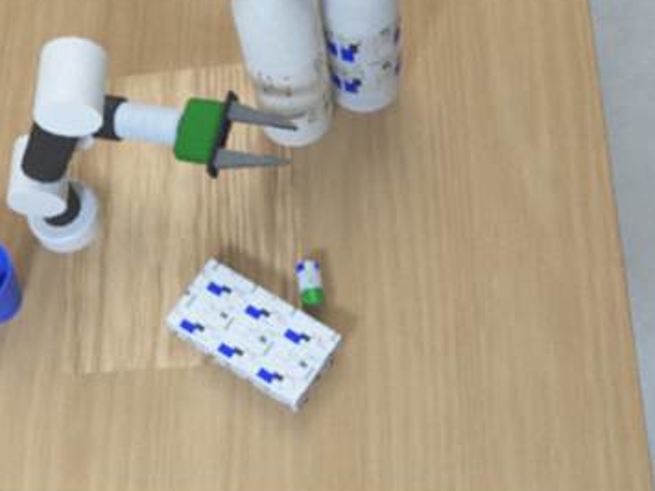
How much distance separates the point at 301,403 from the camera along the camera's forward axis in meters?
1.176

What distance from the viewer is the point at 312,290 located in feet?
3.985

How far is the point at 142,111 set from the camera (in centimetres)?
117.1

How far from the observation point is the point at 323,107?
1282 millimetres

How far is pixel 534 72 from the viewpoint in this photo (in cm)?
133.8

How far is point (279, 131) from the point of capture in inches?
51.05

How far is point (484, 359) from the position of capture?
1.197 m

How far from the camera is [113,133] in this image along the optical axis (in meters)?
1.185

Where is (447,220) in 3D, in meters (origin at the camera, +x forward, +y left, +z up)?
(1.267, -0.133, 0.029)

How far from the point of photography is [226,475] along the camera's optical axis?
116.4 cm
